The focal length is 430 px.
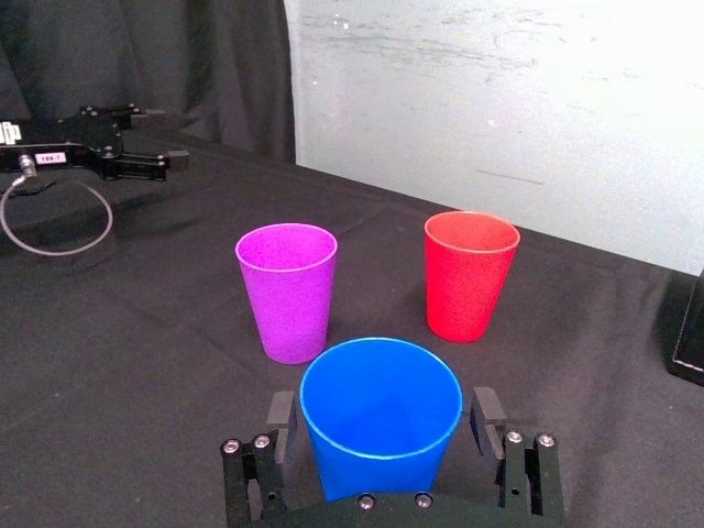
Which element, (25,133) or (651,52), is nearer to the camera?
(25,133)

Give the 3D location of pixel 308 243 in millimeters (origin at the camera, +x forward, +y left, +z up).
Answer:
(302, 33, 19)

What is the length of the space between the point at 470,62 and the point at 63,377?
0.721m

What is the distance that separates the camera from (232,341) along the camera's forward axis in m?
0.316

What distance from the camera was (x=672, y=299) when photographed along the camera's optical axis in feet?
1.222

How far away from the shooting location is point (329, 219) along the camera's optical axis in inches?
19.72

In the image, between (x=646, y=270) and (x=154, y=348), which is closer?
(x=154, y=348)

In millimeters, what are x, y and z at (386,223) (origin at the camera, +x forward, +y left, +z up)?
(492, -34, 53)

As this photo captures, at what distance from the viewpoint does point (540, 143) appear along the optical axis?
0.710 meters

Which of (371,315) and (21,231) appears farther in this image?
(21,231)

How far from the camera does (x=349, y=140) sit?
93.6 cm

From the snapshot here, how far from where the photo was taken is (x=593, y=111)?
2.123 feet

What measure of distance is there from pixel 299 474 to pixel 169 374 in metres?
0.118

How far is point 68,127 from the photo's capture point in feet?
1.246

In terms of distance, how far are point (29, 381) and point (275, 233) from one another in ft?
0.610

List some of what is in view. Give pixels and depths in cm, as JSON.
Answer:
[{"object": "purple cup", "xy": [287, 288], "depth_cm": 25.4}, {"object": "red cup", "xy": [472, 273], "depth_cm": 28.0}, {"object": "blue cup", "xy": [380, 400], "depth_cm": 20.2}]

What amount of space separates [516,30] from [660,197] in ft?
1.100

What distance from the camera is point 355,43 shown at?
2.736ft
